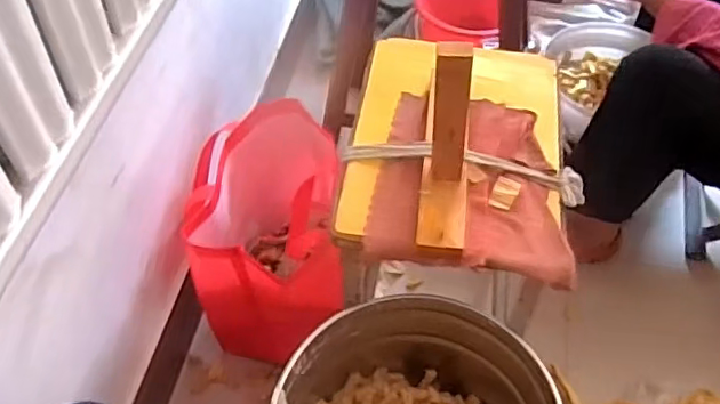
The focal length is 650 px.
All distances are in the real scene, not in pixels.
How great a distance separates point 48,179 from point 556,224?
462mm

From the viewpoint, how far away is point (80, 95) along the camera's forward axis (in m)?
0.615

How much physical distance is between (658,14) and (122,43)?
2.205 ft

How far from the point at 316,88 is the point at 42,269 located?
864 mm

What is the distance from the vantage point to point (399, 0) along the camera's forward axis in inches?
58.17

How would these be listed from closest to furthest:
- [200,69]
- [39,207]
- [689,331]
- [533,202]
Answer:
[39,207]
[533,202]
[200,69]
[689,331]

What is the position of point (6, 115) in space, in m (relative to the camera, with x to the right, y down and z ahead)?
(-0.262, -0.063, 0.517)

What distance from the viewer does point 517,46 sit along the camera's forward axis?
997mm

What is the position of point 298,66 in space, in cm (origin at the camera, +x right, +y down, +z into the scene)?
(-12.4, -28.7, 142.8)

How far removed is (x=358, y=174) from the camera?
689 mm

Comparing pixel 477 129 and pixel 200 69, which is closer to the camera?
pixel 477 129

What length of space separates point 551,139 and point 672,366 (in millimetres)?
641

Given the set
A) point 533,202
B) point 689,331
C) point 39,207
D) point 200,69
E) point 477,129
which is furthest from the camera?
point 689,331

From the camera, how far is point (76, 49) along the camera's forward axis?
59.9 cm

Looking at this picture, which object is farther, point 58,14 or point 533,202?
point 533,202

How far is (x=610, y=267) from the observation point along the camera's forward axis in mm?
1179

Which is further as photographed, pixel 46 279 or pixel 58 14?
pixel 46 279

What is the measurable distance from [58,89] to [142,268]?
330 millimetres

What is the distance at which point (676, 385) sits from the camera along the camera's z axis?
109.8 cm

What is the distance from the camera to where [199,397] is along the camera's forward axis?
969 millimetres

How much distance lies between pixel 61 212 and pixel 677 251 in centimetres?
99.5

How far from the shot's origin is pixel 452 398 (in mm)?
813

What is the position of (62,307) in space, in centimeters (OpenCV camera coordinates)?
(-30.1, 11.0, 68.7)
